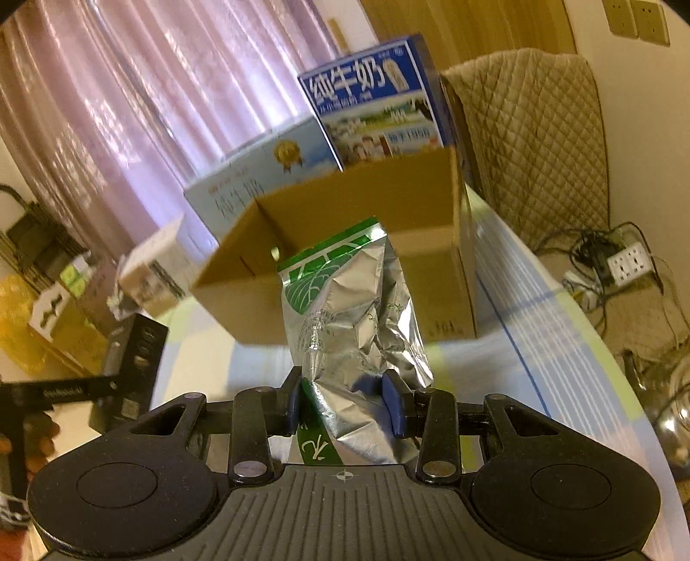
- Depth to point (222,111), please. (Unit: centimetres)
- In camera coordinates, point (222,111) has a depth of 122 cm.
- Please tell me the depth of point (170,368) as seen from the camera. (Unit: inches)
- Point (170,368) has a depth from the camera of 20 in.
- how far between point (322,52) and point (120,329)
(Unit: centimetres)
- Measured in 3D, the distance from point (322,52) to point (120,329) is 135 cm.
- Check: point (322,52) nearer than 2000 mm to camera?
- Yes.
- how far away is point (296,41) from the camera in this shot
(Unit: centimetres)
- Measured from the camera, point (296,41) is 102 cm away.
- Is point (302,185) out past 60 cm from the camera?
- No.
